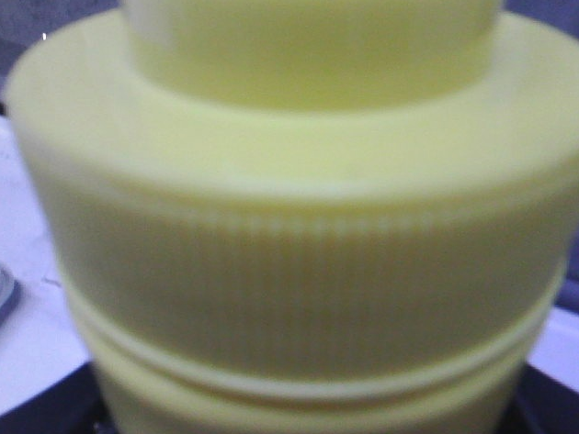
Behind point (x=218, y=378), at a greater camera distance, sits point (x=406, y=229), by 0.027 m.
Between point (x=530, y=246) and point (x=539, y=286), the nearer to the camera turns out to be point (x=530, y=246).
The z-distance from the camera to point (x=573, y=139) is 0.200 m.
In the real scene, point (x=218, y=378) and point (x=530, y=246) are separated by 0.155 m, point to point.
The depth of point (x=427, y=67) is 0.201 m.
